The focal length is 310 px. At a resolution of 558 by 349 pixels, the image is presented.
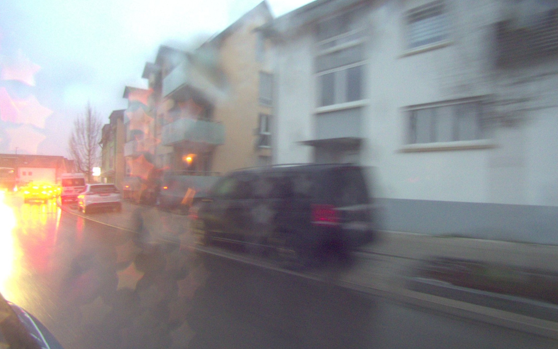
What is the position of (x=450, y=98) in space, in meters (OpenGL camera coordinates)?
(4.62, 1.97, -8.23)

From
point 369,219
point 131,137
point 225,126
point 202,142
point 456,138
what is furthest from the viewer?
point 131,137

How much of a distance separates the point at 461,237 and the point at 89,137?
76.7ft

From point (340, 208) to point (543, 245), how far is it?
5221 millimetres

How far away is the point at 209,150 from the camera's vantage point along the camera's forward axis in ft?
59.9

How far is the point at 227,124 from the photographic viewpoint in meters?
18.4

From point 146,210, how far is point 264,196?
1587 centimetres

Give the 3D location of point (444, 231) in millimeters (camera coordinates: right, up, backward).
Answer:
(4439, -1499, -8199)

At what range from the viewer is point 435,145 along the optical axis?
335 inches

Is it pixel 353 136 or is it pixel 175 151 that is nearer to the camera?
pixel 353 136

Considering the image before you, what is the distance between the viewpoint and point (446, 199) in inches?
323

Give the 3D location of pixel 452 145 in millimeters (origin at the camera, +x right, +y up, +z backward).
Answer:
(4656, 771, -8238)

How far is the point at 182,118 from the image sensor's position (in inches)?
620

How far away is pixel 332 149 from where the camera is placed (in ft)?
35.2

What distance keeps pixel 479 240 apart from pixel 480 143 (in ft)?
7.80

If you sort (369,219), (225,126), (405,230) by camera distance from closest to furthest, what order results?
(369,219), (405,230), (225,126)

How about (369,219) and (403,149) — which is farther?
(403,149)

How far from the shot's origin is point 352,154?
10.3 metres

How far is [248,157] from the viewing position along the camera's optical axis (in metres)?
19.7

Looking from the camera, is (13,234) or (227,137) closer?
(13,234)

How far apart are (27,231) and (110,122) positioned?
88.8 feet

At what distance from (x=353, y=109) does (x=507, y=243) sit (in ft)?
18.2

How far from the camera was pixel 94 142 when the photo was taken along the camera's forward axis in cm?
2252
